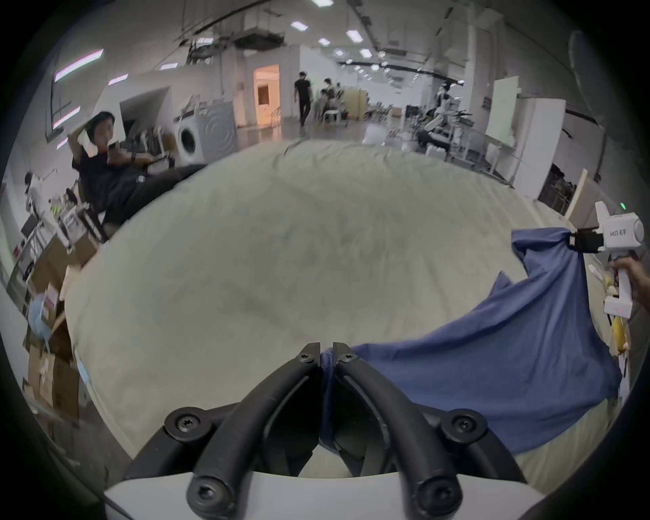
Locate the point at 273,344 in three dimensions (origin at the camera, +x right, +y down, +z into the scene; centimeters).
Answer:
(-5.0, 8.2, 17.2)

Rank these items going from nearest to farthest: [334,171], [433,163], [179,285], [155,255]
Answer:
[179,285]
[155,255]
[334,171]
[433,163]

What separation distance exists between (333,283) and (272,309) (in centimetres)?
7.6

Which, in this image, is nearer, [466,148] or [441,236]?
[441,236]

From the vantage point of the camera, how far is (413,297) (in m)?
0.209

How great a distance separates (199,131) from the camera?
57.11 inches

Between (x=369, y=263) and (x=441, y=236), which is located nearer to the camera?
(x=369, y=263)

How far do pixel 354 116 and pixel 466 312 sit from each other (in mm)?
7572

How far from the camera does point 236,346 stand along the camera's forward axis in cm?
16.8

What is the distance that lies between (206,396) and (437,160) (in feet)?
3.270

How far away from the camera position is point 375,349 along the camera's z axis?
157 mm

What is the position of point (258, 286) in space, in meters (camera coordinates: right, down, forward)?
(-0.079, 0.031, 0.219)

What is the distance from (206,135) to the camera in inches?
61.27

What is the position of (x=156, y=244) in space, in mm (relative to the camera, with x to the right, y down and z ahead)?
(-327, -31, 279)

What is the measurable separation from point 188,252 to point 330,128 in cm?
528.5

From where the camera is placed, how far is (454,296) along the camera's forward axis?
0.206 metres

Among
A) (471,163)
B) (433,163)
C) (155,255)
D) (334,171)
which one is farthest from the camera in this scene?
(471,163)

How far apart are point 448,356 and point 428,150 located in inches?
137.99

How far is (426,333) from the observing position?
17.7cm

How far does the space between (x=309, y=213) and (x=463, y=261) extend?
266 millimetres

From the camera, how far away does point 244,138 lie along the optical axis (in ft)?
12.935

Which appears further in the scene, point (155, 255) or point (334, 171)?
point (334, 171)

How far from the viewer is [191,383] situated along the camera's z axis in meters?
0.134
